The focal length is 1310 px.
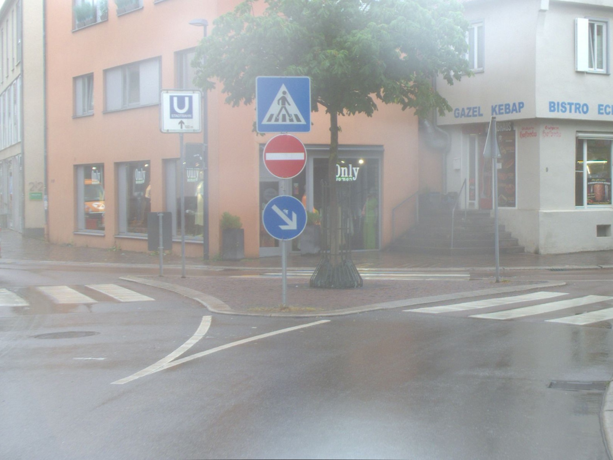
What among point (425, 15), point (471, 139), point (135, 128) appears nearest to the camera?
point (425, 15)

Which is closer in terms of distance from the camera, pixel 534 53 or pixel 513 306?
pixel 513 306

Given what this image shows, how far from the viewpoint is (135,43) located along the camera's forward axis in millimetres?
39223

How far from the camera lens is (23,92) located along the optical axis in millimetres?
56392

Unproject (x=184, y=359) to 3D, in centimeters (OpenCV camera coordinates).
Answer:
(-119, 125, 1275)

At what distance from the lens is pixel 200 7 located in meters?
34.8

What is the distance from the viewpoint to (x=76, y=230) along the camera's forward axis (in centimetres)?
4455

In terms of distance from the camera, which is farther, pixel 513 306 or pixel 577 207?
pixel 577 207

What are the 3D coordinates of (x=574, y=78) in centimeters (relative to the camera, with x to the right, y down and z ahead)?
(678, -382, 3335)

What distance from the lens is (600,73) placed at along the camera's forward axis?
34.0m

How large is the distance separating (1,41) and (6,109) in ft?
11.4

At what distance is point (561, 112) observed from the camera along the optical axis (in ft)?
108

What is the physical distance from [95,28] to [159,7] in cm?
568

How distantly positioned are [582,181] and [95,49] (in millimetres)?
16877

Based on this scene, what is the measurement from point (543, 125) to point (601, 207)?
2835 mm

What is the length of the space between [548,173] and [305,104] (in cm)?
1723

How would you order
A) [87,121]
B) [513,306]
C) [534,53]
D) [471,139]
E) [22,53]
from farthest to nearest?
[22,53], [87,121], [471,139], [534,53], [513,306]

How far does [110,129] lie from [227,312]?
24691 millimetres

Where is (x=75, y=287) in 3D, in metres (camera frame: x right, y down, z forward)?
(-4.09, 1.01, 23.20)

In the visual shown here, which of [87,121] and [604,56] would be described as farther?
[87,121]

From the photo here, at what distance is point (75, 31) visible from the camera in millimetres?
44159

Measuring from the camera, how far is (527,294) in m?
21.4

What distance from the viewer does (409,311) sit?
18.1 meters
